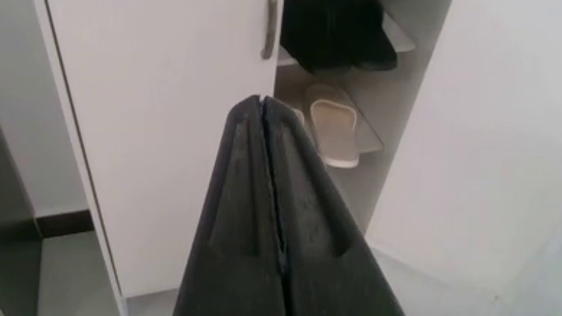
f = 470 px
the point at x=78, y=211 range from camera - 1.039 metres.
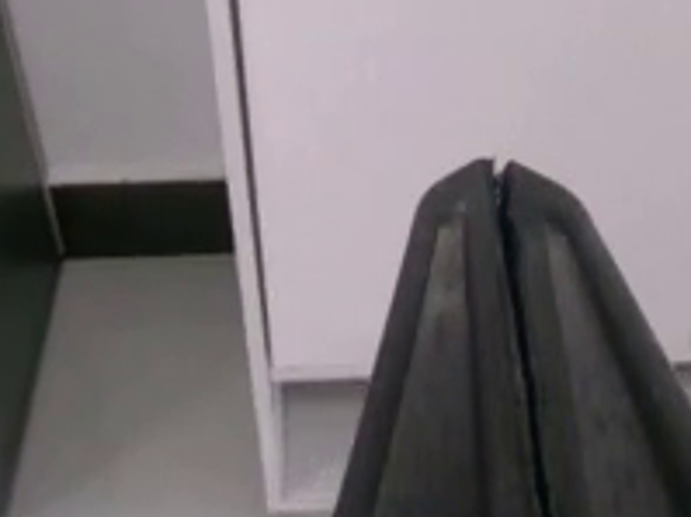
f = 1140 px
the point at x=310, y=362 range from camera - 0.659 metres.
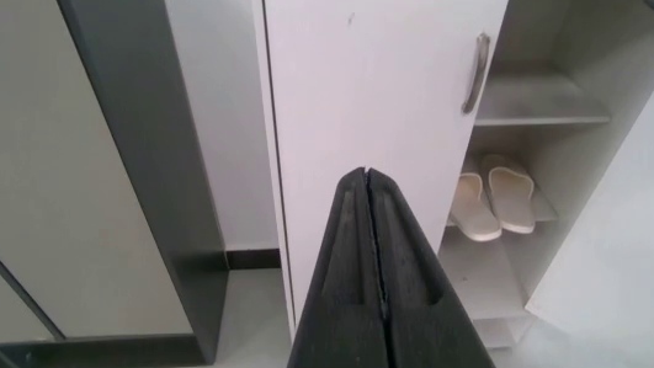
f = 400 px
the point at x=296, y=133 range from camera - 0.497 metres.
